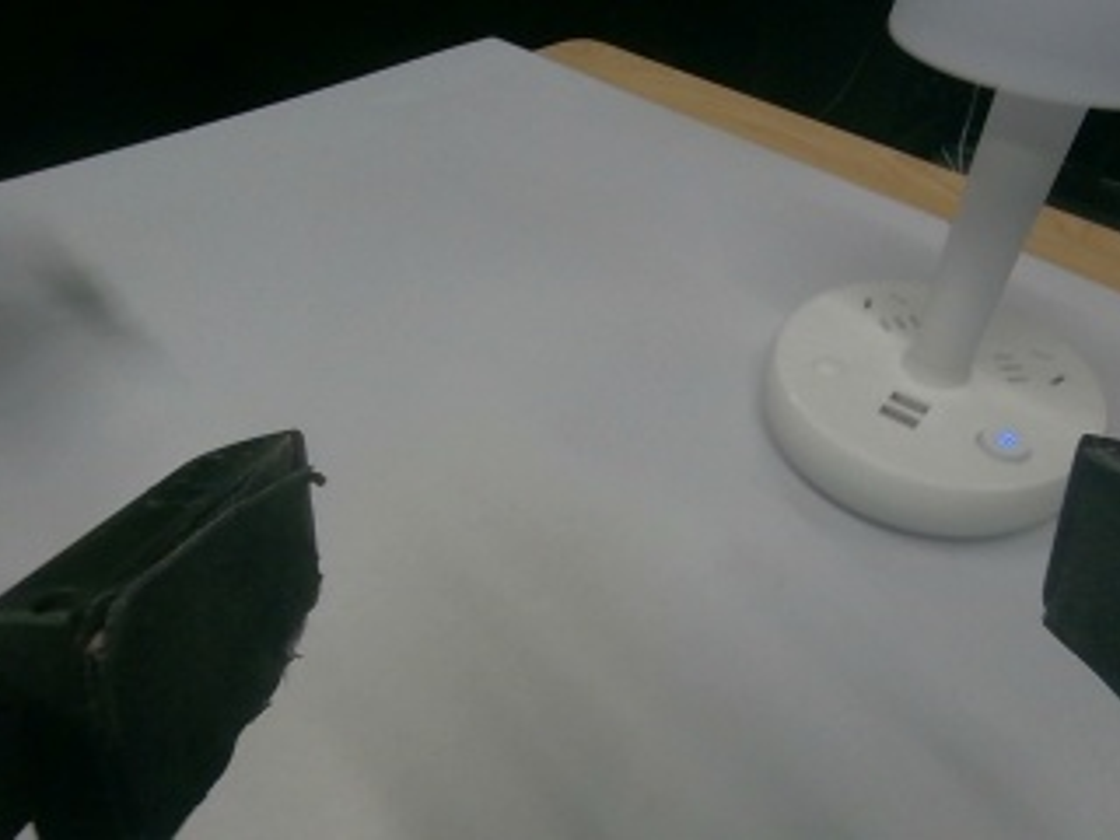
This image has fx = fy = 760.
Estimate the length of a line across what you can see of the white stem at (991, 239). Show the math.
True size ≈ 2.1 cm
Endpoints: (952, 222), (1016, 251)
Size in the image = √((1016 - 952)² + (251 - 222)²) = 70 px
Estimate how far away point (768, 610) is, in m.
0.238
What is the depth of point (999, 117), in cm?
20.9
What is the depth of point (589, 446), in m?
0.289
